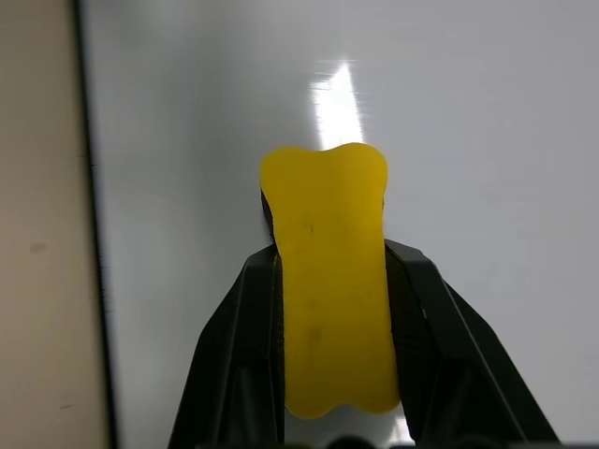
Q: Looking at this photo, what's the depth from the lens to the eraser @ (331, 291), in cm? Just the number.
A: 8.3
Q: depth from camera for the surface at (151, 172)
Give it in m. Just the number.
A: 0.121
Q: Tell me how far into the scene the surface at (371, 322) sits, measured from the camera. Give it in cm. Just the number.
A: 8.1
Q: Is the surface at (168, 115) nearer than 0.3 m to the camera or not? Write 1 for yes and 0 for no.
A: 1
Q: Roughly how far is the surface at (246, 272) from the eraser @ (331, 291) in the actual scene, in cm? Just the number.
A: 2.0
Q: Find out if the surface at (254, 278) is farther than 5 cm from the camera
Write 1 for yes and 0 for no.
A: 1
